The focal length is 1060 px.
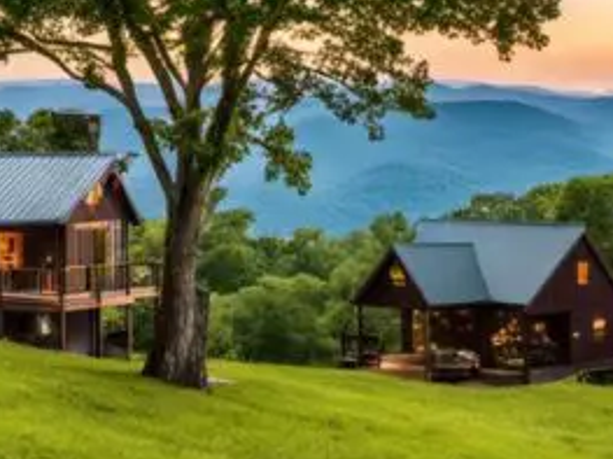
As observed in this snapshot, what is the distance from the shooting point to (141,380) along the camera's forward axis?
77.3 ft

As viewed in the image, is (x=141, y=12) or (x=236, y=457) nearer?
(x=236, y=457)

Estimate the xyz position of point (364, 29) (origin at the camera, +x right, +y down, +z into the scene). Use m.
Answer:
(1.24, -4.50, 24.35)

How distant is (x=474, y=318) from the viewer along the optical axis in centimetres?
5507

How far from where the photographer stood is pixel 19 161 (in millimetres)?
44994

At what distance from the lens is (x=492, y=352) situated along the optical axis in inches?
2149

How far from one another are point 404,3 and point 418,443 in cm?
957

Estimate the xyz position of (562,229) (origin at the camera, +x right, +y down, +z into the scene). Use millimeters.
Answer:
(12473, -25, 55996)

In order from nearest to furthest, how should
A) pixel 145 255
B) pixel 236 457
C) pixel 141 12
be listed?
1. pixel 236 457
2. pixel 141 12
3. pixel 145 255

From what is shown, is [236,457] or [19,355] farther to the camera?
[19,355]

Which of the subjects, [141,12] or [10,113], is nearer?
[141,12]

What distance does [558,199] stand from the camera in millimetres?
73318

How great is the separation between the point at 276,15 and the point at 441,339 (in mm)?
35516

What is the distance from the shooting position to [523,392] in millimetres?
40402

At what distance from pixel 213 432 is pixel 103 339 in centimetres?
3261

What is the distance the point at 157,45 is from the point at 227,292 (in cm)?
5630

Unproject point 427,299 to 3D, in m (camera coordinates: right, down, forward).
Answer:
(5.51, 3.28, 51.91)

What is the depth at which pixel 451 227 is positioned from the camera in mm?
57902

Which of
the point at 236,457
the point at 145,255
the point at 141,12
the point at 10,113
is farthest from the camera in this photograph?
the point at 145,255

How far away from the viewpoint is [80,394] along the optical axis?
18.9 meters

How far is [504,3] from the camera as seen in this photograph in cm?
2383

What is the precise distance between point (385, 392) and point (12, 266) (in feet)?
54.8

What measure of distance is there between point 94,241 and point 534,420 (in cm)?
2082
